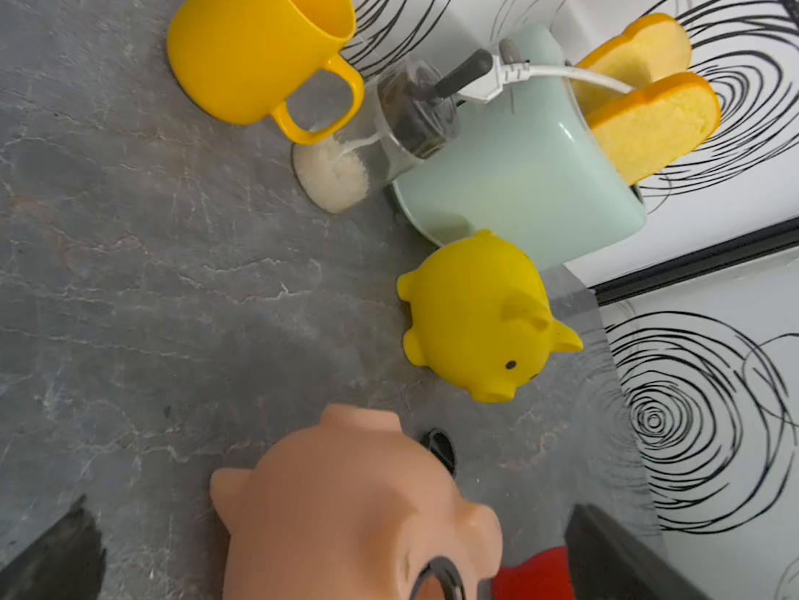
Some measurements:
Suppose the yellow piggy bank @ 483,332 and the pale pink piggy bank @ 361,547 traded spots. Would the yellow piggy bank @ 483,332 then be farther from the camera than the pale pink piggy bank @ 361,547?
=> no
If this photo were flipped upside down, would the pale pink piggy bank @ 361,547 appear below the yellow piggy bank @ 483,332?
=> no
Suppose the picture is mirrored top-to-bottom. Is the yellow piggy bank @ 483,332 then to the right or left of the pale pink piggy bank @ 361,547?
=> right
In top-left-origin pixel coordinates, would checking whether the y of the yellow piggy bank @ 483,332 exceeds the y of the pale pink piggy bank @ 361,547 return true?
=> no
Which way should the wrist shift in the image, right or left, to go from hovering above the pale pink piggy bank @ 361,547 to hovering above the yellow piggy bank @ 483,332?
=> right
